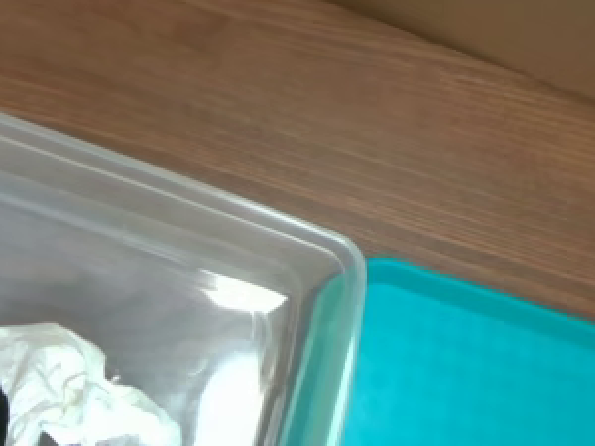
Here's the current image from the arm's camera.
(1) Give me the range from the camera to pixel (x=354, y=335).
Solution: Looks like 12.3 inches.
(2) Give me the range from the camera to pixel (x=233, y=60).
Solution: Looks like 18.1 inches.
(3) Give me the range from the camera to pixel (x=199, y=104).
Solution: Looks like 17.5 inches.
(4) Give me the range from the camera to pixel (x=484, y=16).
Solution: Looks like 18.6 inches.
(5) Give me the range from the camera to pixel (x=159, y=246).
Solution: Looks like 15.7 inches.
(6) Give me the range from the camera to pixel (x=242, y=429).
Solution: Looks like 15.0 inches.
